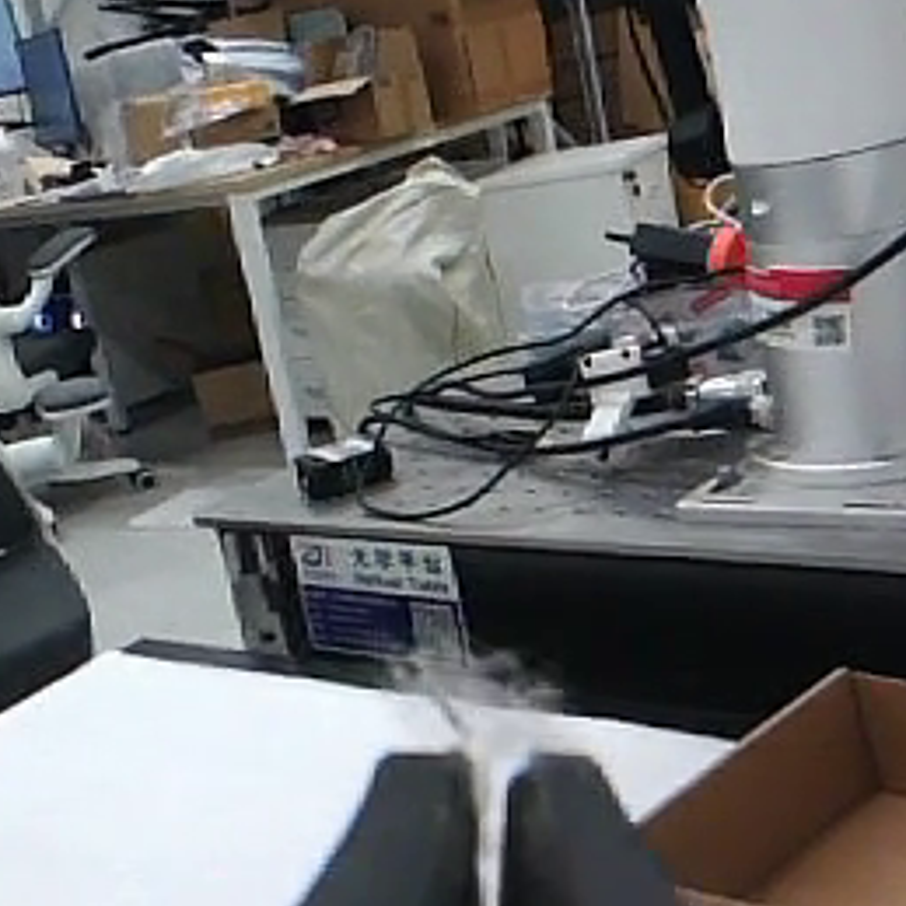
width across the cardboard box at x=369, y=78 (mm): 298
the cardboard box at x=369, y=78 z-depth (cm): 368.1
